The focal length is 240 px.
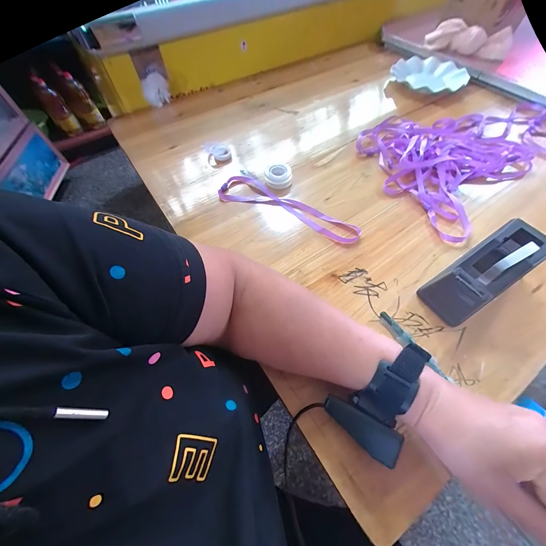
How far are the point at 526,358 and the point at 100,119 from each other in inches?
85.14

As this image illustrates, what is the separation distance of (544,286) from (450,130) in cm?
37.4

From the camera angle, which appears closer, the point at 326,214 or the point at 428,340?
the point at 428,340

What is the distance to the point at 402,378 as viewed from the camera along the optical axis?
0.683 ft

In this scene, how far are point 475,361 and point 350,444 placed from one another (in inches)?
7.15

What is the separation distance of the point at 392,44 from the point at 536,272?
850 millimetres

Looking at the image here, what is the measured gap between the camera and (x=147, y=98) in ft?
1.948

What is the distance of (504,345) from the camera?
0.301m

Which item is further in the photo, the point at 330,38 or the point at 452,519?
the point at 330,38

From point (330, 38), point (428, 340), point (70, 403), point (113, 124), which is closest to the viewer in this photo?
point (70, 403)

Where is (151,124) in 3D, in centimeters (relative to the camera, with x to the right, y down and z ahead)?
(-28.0, -34.2, 56.3)

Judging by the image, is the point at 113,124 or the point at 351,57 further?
the point at 351,57

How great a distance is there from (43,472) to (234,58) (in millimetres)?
873

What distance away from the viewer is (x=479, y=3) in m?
0.651

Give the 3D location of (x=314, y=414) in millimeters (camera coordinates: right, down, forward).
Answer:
(44, 153, 265)

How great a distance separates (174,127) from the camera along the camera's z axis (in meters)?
0.552

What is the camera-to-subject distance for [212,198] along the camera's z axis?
0.441 m

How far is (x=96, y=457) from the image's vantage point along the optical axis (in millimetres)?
130

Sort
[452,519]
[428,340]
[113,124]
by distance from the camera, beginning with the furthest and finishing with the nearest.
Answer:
[452,519]
[113,124]
[428,340]

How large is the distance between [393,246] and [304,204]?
0.159 metres

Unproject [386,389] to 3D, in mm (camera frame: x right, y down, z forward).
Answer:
(97, 100, 210)

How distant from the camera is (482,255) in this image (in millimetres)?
300

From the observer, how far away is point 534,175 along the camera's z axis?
468mm
